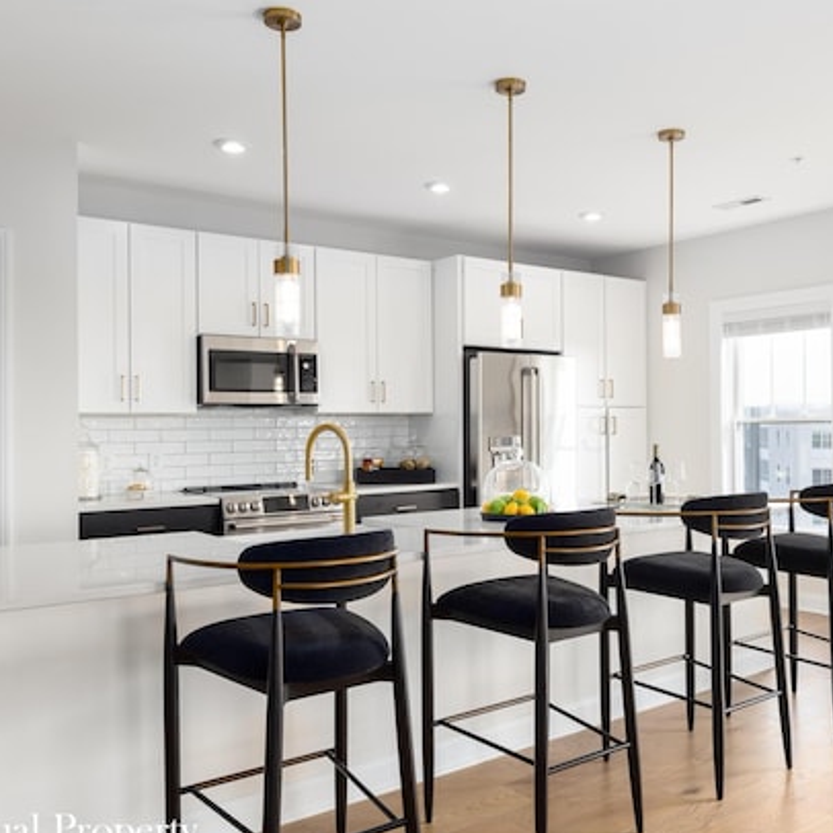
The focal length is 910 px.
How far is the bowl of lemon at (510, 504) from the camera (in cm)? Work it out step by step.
Edges: (481, 512), (545, 500)
Physical span: about 23.5 cm
Span in the image = sqrt((545 - 481)^2 + (512 - 500)^2) = 65 px
Distance from the camera = focal length * physical span / span in the image = 910 * 23.5 / 65 = 329.0 cm
